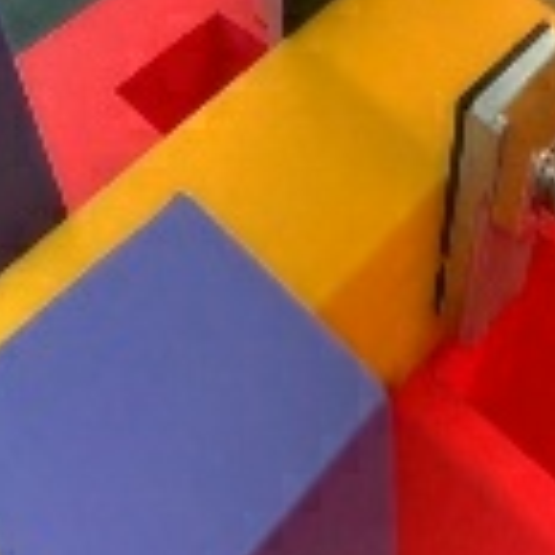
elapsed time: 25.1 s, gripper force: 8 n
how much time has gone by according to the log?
25.1 s
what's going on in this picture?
it's a close-up of chunky coloured blocks, with a blue-purple one in front of a long yellow one, red pieces around them and a metallic part on the right.
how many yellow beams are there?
there's one yellow beam.
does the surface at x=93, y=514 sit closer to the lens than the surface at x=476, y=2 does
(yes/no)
yes
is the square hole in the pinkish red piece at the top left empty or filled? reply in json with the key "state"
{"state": "empty"}
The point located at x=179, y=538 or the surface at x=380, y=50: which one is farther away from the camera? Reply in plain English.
The surface at x=380, y=50.
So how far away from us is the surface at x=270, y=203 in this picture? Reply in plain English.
Roughly 11.4 centimeters.
